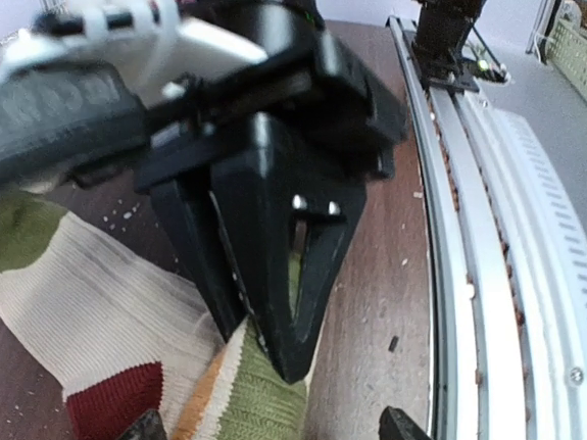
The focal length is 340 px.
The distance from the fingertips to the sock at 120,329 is 4 inches.
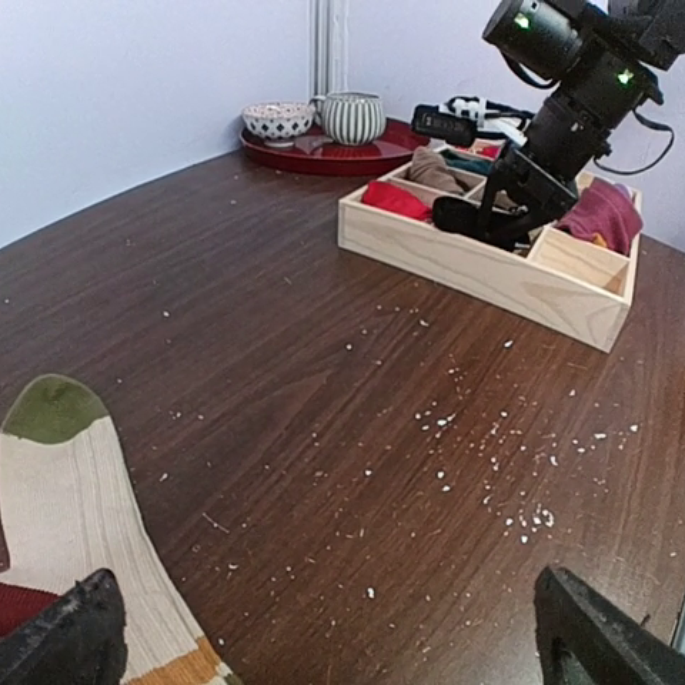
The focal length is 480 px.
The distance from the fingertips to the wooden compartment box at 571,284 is 13 inches.
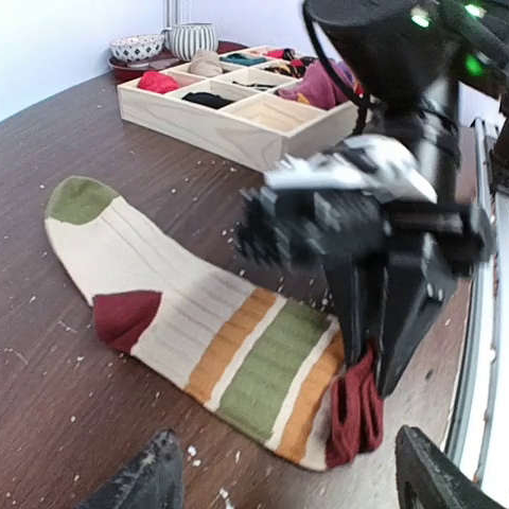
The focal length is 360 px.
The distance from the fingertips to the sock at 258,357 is 4 inches.
